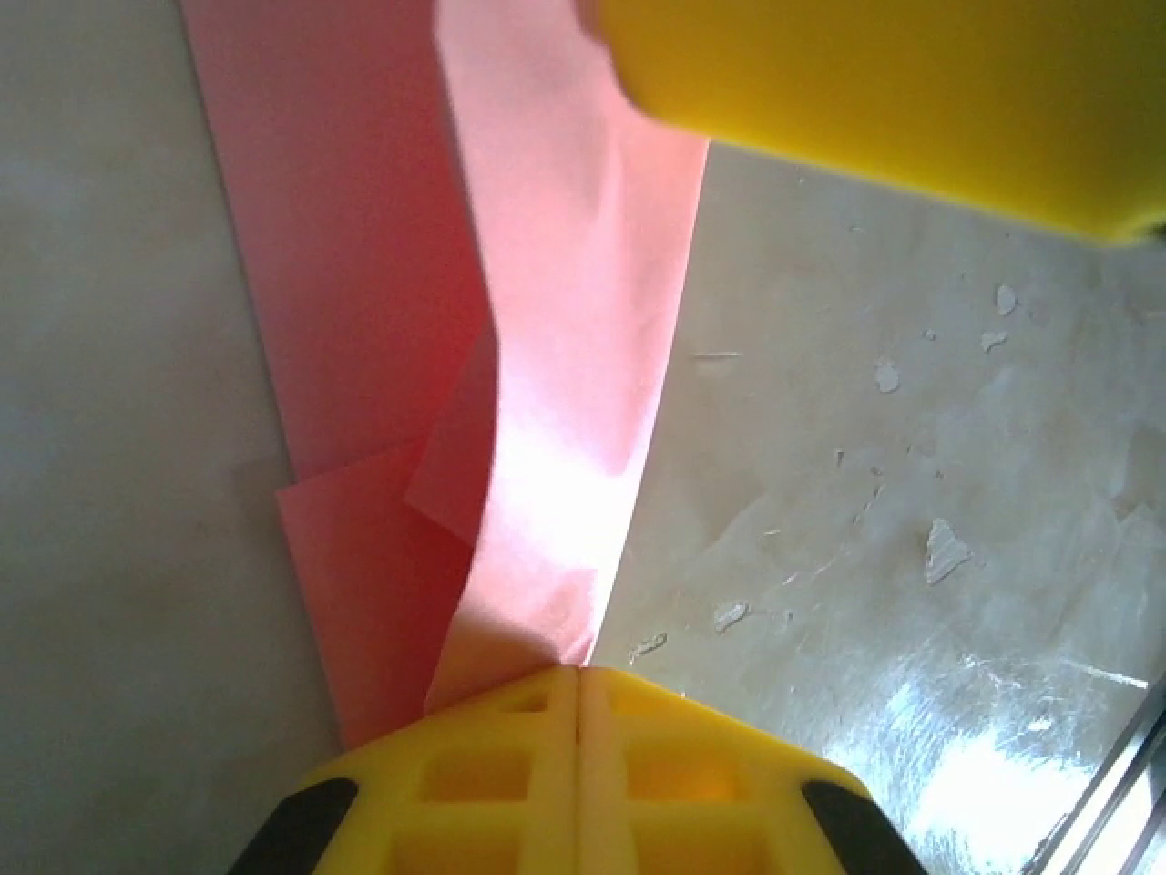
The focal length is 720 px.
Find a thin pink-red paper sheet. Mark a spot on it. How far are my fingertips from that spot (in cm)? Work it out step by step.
Where the fingertips would meet: at (577, 705), depth ~ 9.4 cm
Thin pink-red paper sheet: at (480, 551), depth ~ 7.6 cm
Forward = object depth - fingertip depth = 7.6 - 9.4 = -1.8 cm
Right of the fingertips ~ -1.0 cm
Down from the fingertips ~ -2.3 cm
Distance = sqrt(forward**2 + right**2 + down**2) = sqrt((-1.8)**2 + (-1.0)**2 + (-2.3)**2) = 3.1 cm
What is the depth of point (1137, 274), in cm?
19.7
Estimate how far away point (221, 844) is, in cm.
7.2
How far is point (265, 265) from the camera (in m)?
0.070
